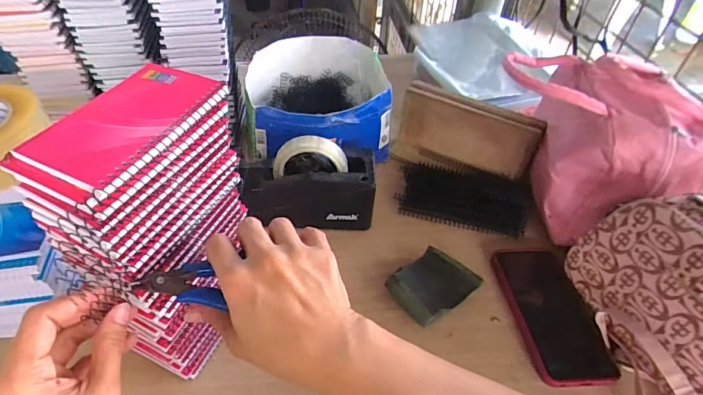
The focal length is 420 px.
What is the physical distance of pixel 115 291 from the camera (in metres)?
0.266

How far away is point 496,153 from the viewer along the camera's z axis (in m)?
0.634

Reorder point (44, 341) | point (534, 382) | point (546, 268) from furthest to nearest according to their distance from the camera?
point (546, 268) → point (534, 382) → point (44, 341)

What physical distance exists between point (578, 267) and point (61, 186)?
533mm

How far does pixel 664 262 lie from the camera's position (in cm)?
43.7

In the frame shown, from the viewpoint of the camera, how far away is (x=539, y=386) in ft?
1.507

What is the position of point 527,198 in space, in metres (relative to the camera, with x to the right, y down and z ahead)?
(0.249, 0.001, 0.634)

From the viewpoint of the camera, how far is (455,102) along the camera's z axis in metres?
0.621

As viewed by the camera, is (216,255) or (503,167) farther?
(503,167)

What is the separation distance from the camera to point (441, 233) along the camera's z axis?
1.941 feet

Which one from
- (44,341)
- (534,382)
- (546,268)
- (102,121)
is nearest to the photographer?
(44,341)

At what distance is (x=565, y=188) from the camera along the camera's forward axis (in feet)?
1.792

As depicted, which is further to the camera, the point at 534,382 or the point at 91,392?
the point at 534,382

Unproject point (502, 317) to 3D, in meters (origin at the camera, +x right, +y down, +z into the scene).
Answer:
(0.172, 0.139, 0.511)

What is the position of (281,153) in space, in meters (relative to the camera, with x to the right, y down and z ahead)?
(-0.091, -0.057, 0.531)

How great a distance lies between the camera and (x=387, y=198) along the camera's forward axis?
2.088ft

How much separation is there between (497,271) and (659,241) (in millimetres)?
169

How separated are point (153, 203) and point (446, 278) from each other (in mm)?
354

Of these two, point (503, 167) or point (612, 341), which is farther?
point (503, 167)

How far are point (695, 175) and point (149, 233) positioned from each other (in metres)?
0.532

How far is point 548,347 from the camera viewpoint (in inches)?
24.51

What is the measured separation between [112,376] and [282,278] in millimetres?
120

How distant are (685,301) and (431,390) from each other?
311 mm
